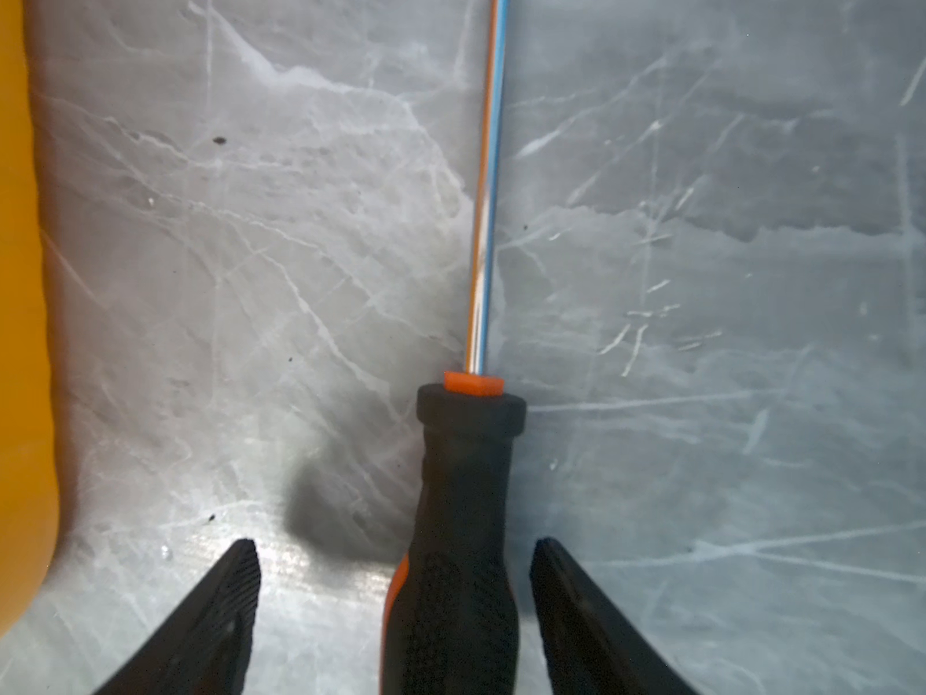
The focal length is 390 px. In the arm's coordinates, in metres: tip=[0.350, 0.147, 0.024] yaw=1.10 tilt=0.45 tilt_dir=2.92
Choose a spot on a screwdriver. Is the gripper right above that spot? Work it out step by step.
Screwdriver: at (448, 626)
Spot straight below the gripper: (401, 560)
Error right in the image ~ 0.012 m
Error up in the image ~ -0.005 m
Image right, in the arm's axes = (cos(yaw), sin(yaw)) = (cos(1.10), sin(1.10)) = (0.454, 0.891)
Image up, in the arm's axes = (-sin(yaw), cos(yaw)) = (-0.891, 0.454)
Move = error right * image right + error up * image up = 0.012 * (0.454, 0.891) + (-0.005) * (-0.891, 0.454) = (0.010, 0.008) m
New position = tip + move = (0.350, 0.147) + (0.010, 0.008) = (0.360, 0.155) m
Distance to move = sqrt(0.010**2 + 0.008**2) = 0.013 m
Lined up (within 0.02 m)? 0.013 < 0.02, so yes
